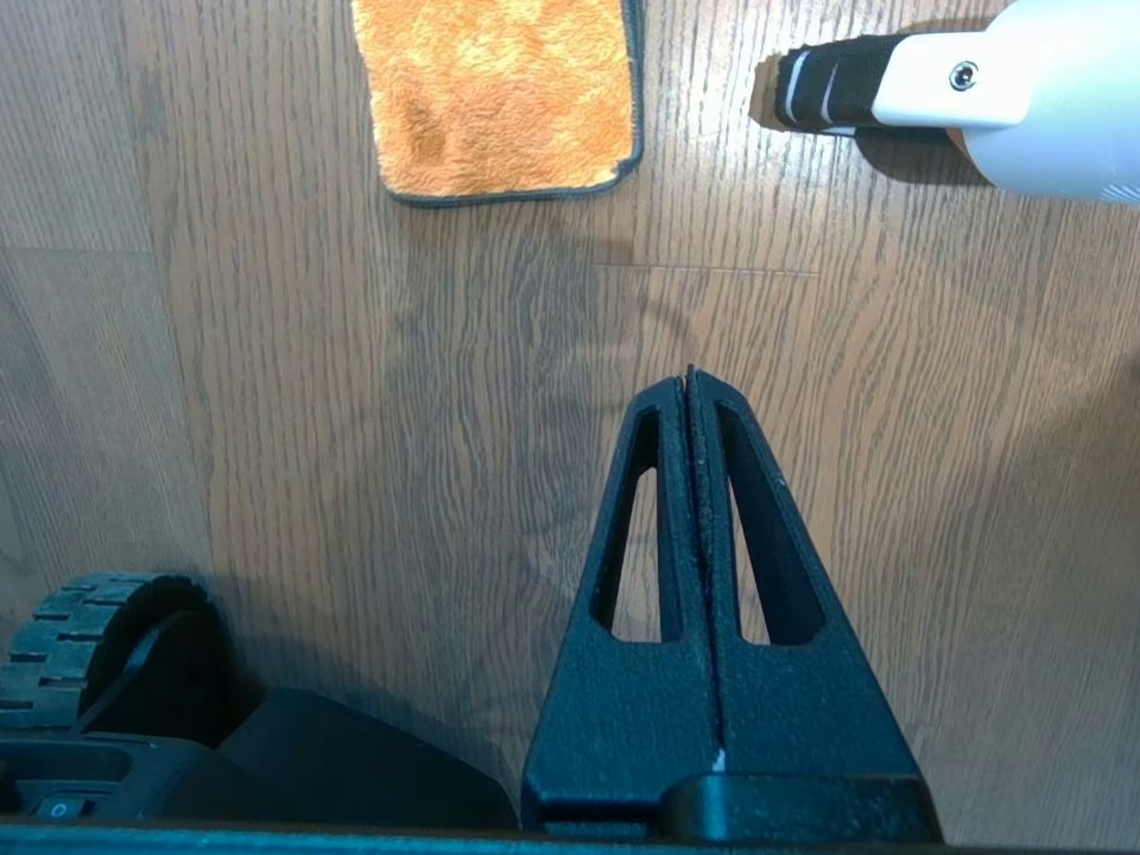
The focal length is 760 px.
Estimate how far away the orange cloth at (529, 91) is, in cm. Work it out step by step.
Actual size: about 13.6 cm
Endpoints: (372, 100), (632, 86)
Size in the image = sqrt((632 - 372)^2 + (100 - 86)^2) = 260 px
Depth = focal length * actual size / size in the image = 760 * 13.6 / 260 = 39.8 cm
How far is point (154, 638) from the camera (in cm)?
44.0
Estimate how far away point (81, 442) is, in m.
0.480
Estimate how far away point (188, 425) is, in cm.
47.3
